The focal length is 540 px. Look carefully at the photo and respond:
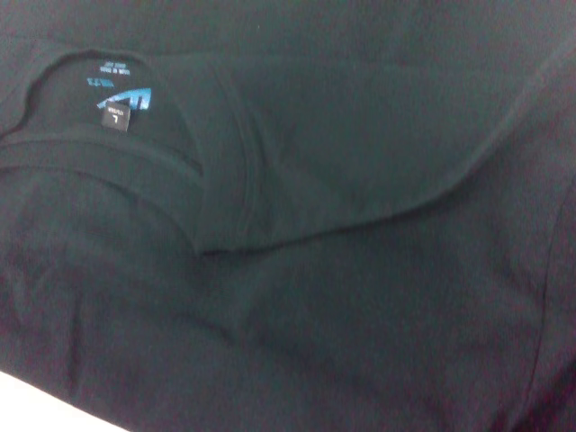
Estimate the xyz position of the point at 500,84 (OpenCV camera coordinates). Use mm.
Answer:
(94, -61, 251)

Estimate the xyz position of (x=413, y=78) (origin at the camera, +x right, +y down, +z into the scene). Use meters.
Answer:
(0.058, -0.067, 0.266)

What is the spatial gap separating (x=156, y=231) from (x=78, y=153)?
0.07 m

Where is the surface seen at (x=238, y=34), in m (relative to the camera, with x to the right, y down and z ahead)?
(-0.031, -0.103, 0.308)

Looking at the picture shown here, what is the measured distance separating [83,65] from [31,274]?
0.13 m

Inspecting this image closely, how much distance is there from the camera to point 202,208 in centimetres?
26.9

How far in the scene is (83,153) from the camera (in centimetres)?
30.7

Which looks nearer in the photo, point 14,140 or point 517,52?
point 517,52

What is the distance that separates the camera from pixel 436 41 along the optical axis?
269 mm

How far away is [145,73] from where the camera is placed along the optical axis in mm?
318

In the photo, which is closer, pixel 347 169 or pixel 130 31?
pixel 347 169

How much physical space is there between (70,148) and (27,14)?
0.420ft

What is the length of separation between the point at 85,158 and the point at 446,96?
19.5cm

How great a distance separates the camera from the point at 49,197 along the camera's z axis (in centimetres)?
29.8

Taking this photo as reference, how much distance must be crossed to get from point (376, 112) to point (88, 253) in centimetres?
15.9

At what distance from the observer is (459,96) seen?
255 mm

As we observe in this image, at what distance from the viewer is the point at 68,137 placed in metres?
0.32

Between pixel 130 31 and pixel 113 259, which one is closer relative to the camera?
pixel 113 259

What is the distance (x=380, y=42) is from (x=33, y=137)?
20.6 cm

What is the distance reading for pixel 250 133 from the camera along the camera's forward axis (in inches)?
10.89

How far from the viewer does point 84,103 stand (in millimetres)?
324
